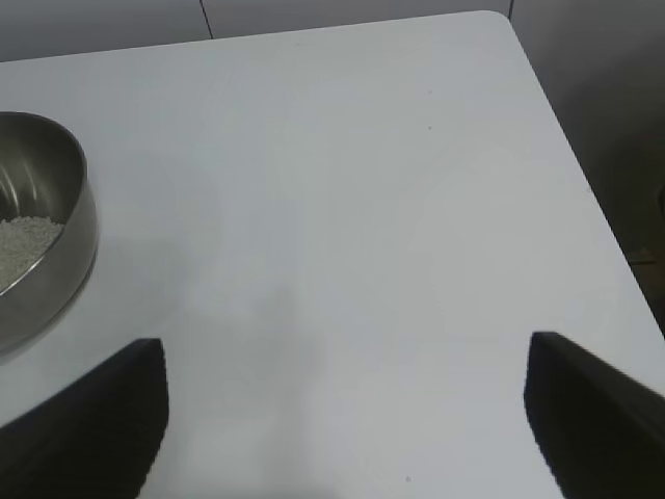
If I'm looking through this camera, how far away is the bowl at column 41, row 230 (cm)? About 44.2 centimeters from the camera.
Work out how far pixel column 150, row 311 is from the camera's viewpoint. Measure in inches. Approximately 15.7 inches.
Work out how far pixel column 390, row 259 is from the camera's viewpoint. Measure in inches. 16.3 inches, roughly.
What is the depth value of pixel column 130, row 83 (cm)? Estimated at 58.1 centimeters.
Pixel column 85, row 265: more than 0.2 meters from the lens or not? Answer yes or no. Yes
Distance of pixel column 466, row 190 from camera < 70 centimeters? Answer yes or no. Yes
